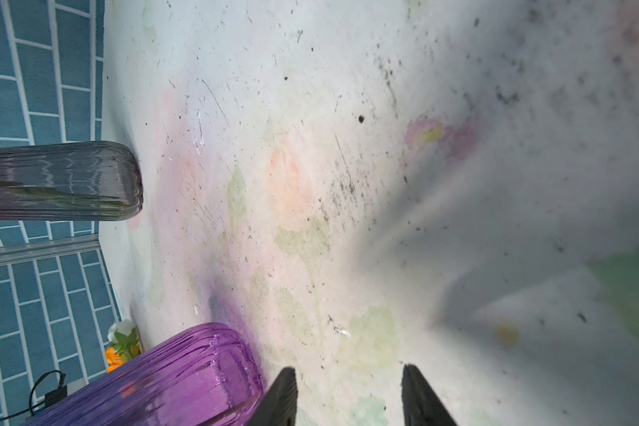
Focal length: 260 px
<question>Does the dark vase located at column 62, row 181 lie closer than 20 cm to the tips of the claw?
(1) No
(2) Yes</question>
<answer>(1)</answer>
